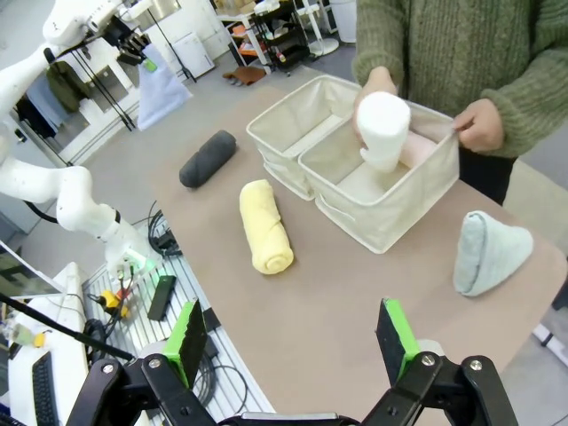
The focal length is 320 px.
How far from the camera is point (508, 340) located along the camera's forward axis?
42.5cm

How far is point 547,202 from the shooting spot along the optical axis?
1.384 metres

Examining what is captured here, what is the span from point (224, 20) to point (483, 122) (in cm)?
356.9

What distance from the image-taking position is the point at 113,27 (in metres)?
0.579

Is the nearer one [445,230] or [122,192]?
[445,230]

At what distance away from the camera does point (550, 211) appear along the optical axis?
135.0 centimetres

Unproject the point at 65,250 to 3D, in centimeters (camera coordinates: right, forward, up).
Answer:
(-218.2, 268.5, -30.2)

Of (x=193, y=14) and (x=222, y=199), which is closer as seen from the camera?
(x=222, y=199)

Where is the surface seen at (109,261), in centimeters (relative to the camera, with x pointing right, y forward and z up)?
(-60.3, 99.5, -14.1)

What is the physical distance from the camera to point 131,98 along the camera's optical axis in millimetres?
3688

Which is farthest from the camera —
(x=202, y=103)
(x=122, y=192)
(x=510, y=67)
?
(x=202, y=103)

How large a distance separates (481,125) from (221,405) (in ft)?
2.643

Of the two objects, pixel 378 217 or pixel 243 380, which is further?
pixel 243 380

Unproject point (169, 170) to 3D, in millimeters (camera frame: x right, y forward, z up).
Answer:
(-409, 1085, 176)

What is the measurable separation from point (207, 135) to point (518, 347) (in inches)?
44.00

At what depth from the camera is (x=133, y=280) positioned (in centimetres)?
100.9

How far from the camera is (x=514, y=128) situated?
1.405 ft

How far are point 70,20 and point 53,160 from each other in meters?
3.786

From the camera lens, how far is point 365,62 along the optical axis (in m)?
0.616

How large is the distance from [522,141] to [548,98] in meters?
0.100

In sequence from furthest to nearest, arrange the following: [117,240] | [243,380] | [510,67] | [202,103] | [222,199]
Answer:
[202,103] > [117,240] > [222,199] > [243,380] > [510,67]

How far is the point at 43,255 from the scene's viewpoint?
2.860 meters

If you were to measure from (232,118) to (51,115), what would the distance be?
132.52 inches
